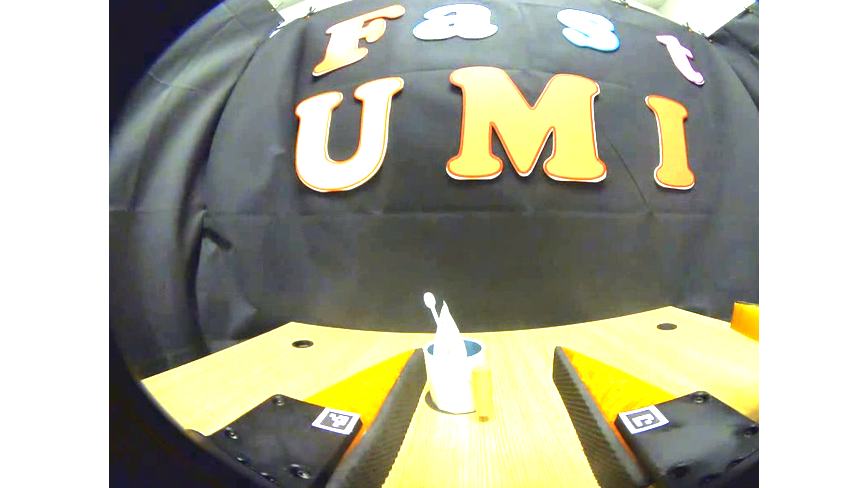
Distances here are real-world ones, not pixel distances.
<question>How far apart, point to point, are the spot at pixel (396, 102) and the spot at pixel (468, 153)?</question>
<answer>About 23.9 cm.</answer>
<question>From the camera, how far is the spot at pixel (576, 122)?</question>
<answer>About 50.7 cm.</answer>
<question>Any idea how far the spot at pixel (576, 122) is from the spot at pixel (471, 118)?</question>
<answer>About 25.6 cm.</answer>
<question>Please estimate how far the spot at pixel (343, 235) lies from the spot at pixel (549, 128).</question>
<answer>About 56.7 cm.</answer>
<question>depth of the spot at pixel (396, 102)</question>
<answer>About 56.3 cm.</answer>
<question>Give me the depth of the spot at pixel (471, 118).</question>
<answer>About 54.3 cm.</answer>
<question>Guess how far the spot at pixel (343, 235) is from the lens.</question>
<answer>About 62.7 cm.</answer>
